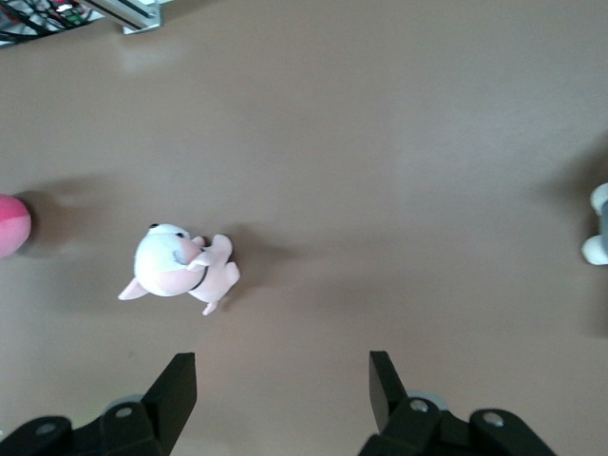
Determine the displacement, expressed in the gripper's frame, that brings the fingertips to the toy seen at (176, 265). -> 17.6 cm to the left / 3.6 cm down / 37.5 cm forward.
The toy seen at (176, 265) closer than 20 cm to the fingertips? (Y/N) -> N.
